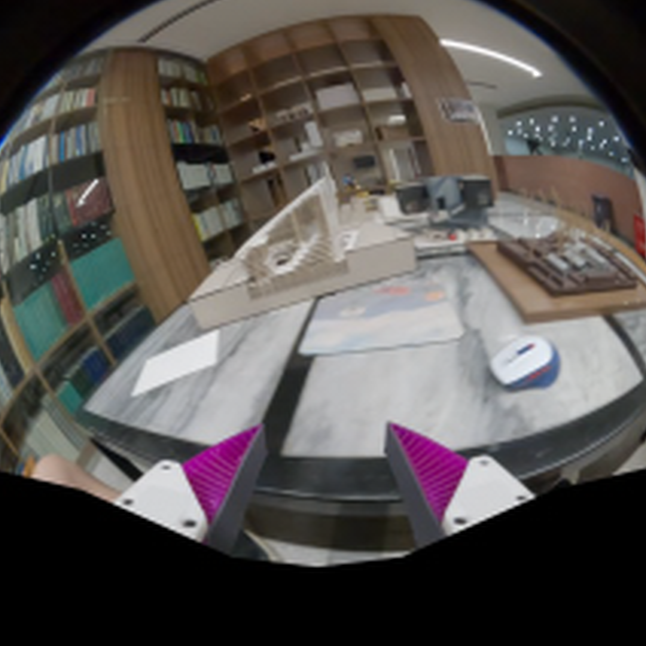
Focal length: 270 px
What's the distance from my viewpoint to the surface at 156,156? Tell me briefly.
About 144 centimetres from the camera.

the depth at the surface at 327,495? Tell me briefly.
Roughly 20 centimetres.

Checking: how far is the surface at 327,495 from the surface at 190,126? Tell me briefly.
Looks like 293 centimetres.

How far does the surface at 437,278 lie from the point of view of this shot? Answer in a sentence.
It's roughly 54 centimetres from the lens.

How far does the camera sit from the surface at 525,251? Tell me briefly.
Looks like 47 centimetres.

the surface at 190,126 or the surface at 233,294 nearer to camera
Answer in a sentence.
The surface at 233,294 is closer to the camera.

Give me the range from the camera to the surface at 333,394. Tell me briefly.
33 centimetres or so.

